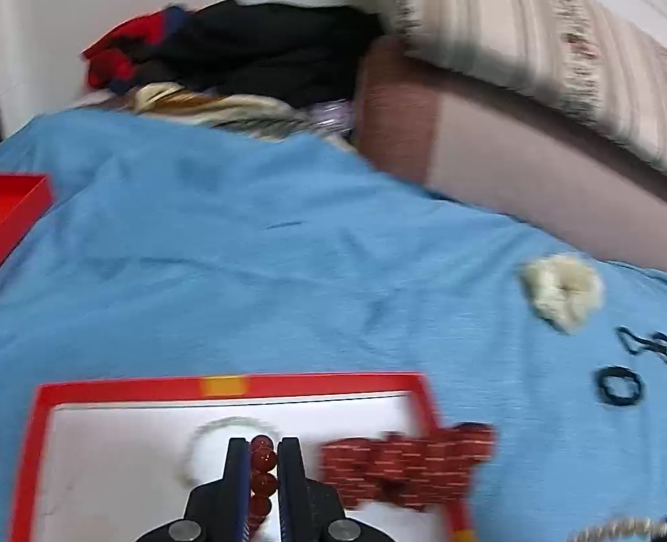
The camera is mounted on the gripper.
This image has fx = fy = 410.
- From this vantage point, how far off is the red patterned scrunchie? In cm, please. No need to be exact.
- 20 centimeters
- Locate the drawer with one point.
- I can't spot any drawer.
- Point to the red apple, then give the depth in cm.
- I can't find the red apple in this picture.
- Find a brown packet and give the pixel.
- I can't see the brown packet here.
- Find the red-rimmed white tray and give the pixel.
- x=109, y=432
